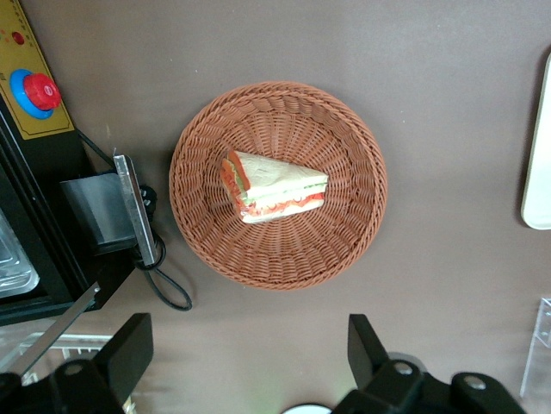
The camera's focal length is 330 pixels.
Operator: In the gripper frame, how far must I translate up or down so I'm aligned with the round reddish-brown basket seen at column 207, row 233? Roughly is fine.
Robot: In the gripper frame, the vertical correction needed to align with the round reddish-brown basket seen at column 207, row 233 is 36 millimeters down.
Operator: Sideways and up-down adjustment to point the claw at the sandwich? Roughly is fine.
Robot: 11 millimeters right and 42 millimeters up to line up with the sandwich.
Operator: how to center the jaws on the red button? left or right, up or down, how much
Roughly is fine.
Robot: The move is 270 millimeters left and 153 millimeters up.
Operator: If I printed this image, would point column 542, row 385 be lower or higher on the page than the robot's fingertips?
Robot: In the image, point column 542, row 385 appears lower than the robot's fingertips.
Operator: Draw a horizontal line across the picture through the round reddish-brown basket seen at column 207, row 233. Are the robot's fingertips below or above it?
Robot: In the picture, the robot's fingertips are below the round reddish-brown basket seen at column 207, row 233.
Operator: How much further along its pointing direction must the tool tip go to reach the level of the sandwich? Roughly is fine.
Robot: Approximately 236 millimeters.
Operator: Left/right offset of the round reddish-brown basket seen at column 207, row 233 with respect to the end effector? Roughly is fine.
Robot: Estimate: 92 millimeters left.
